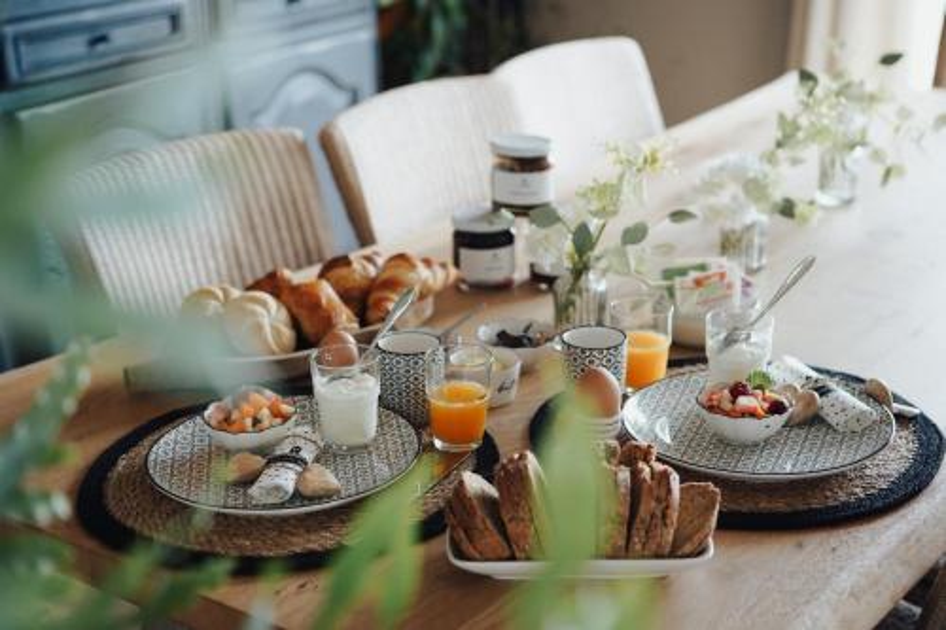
[request] I'm about to grab the glass of orange juice at (458,394). How wide is it? Reply in plain English.
[reply] The width across the glass of orange juice at (458,394) works out to 0.06 m.
[request] How long is the glass of orange juice at (458,394) in actual size? Reply in plain English.
[reply] In real life, the glass of orange juice at (458,394) is about 0.10 m long.
[request] Out of the napkin at (829,394) and the black placemat at (182,555), which is closer in? Reply in plain English.
[reply] Of the napkin at (829,394) and the black placemat at (182,555), nearest the camera position is the black placemat.
